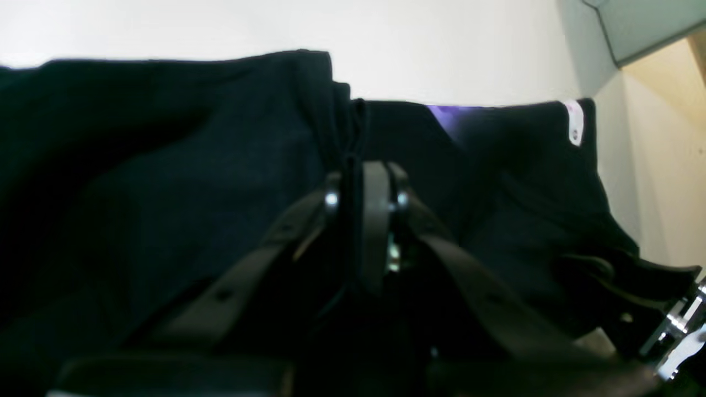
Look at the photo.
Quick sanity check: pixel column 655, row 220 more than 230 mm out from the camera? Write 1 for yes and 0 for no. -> 1
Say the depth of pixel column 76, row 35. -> 155 mm
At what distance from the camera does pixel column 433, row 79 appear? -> 259 mm
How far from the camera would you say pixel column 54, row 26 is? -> 151 mm
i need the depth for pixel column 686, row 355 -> 189 mm
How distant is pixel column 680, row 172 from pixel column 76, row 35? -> 724 mm
